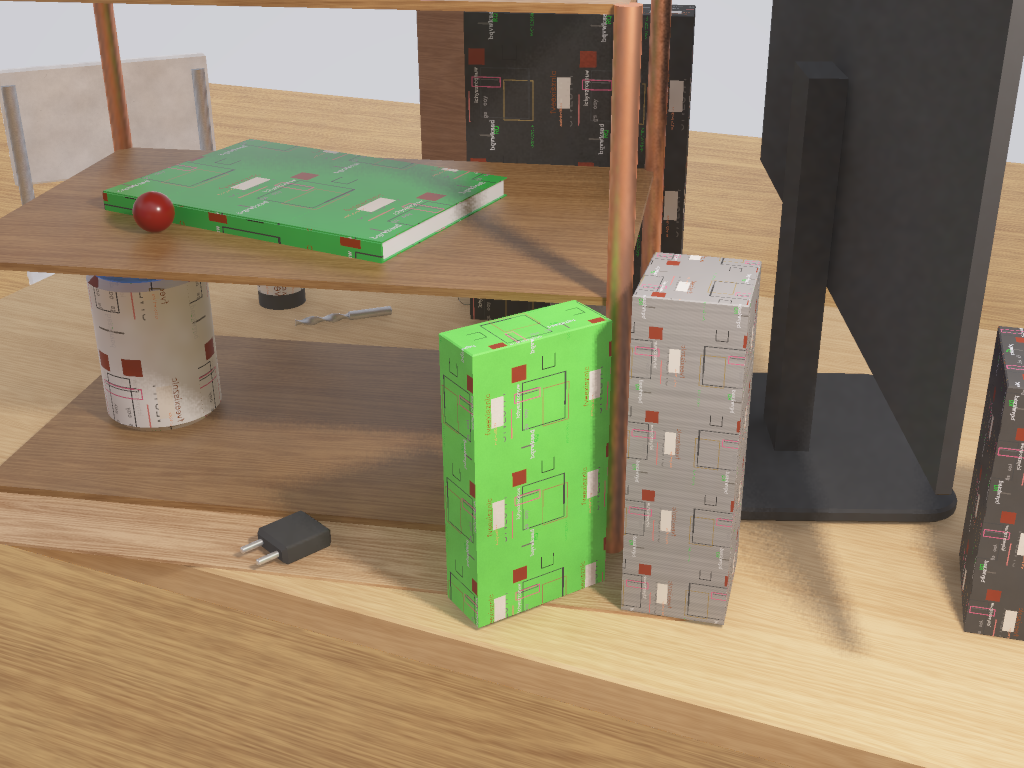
- the box @ <687, 433> vs the jar @ <155, 350> nearer camera: the box
- the jar @ <155, 350> → the point at <697, 153> length: 439.3 centimetres
- direct distance the box @ <687, 433>–the point at <785, 81>: 45.3 centimetres
- estimated depth of the plug @ <290, 538>: 81.5 centimetres
